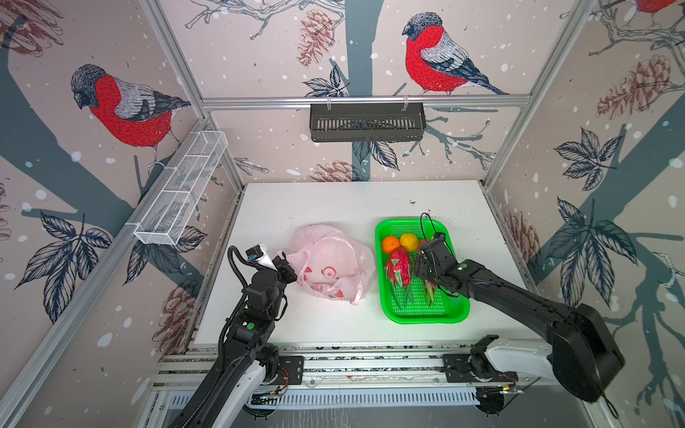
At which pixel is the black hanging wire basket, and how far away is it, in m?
(404, 121), 0.974 m
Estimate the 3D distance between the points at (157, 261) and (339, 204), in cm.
68.2
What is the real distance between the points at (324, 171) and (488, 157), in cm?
76.7
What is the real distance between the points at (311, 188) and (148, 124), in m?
0.671
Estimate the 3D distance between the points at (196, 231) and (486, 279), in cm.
95.4
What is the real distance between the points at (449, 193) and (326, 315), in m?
0.785
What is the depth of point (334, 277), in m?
0.931
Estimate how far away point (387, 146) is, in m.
1.157
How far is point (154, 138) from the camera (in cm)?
77.0
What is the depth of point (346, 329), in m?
0.826
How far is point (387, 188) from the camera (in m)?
1.244
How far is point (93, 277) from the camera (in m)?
0.551
